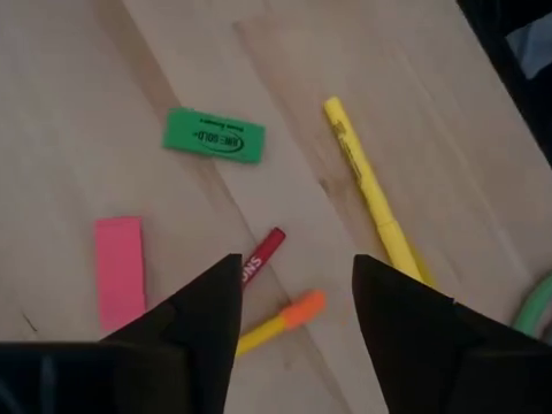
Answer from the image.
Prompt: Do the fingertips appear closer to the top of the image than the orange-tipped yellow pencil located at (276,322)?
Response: yes

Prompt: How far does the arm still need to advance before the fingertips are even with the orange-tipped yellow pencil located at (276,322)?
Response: 54 mm

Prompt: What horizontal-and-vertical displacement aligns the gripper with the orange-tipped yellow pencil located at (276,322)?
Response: 7 mm left; 57 mm down

